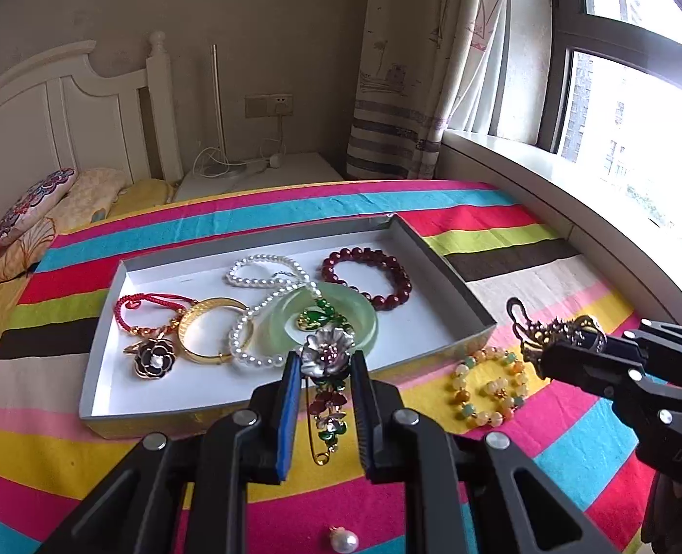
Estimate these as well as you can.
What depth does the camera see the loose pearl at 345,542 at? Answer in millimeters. 104 mm
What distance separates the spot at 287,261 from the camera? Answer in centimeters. 25.2 cm
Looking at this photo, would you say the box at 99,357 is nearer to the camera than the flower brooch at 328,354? no
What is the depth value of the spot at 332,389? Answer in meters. 0.120 m
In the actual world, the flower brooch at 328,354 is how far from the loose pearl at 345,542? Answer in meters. 0.099 m
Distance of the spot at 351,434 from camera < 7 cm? no
